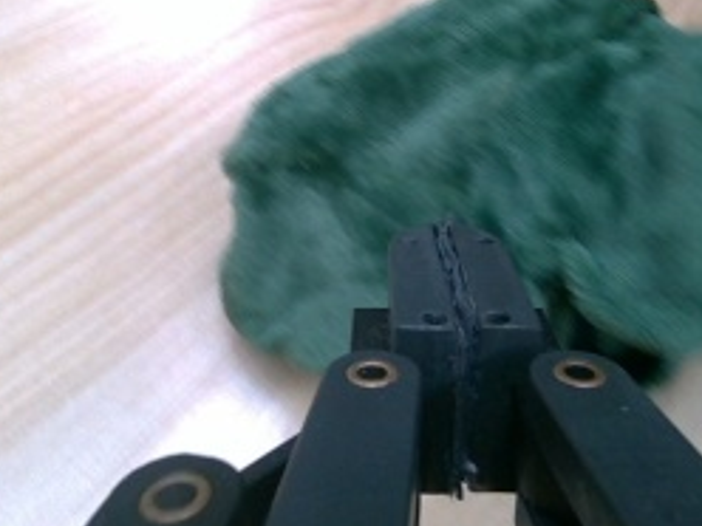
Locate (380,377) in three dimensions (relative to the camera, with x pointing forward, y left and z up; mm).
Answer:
(73, -4, -14)

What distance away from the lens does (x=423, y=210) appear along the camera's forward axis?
17.9 cm

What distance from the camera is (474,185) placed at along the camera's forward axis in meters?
0.179

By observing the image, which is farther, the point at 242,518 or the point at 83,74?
the point at 83,74

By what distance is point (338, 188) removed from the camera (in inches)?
7.16

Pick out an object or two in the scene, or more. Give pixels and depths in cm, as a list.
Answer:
- cloth (567, 168): 17.8 cm

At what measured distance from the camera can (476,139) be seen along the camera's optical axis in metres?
0.180

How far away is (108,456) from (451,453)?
125 millimetres

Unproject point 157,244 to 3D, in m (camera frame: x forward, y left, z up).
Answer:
(0.205, 0.064, 0.006)

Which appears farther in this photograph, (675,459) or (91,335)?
(91,335)

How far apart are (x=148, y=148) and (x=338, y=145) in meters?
0.080

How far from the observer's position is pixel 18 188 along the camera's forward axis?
21.0cm

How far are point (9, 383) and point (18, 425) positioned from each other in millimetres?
13

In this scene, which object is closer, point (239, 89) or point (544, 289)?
point (544, 289)

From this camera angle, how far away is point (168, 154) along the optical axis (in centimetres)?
22.2

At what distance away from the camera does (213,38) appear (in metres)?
0.250

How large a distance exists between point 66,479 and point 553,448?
14.9cm

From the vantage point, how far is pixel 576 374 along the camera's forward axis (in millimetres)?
73
